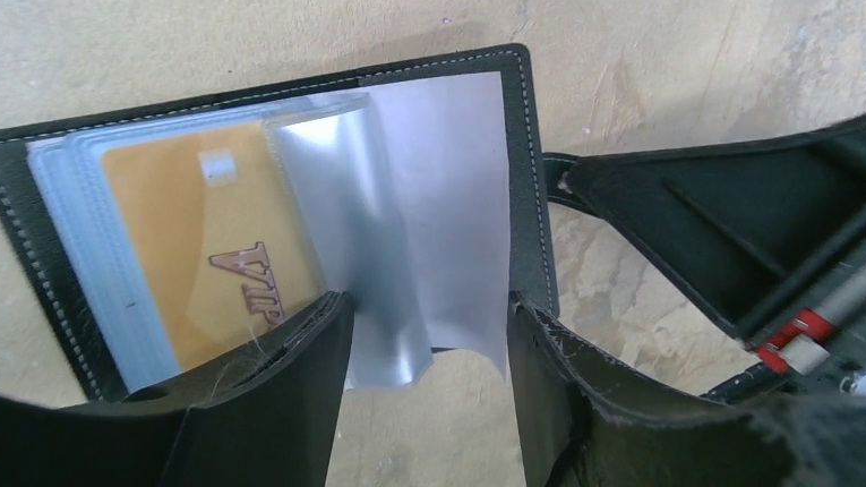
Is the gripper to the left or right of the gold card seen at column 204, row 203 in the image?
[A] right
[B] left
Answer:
[A] right
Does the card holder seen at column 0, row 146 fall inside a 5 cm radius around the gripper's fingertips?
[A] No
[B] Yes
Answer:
[A] No
